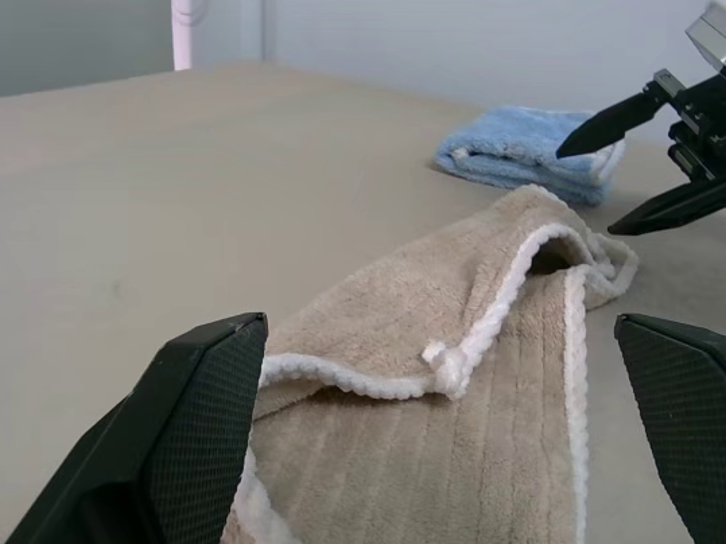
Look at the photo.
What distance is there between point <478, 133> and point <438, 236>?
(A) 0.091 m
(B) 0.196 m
B
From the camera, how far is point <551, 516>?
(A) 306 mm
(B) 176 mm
B
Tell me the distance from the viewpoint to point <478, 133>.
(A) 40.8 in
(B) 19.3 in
B
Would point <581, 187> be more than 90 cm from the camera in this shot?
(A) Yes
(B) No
B
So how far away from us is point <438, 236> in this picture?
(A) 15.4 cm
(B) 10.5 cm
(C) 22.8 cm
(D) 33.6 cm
D
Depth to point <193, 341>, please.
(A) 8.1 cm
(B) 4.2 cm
A
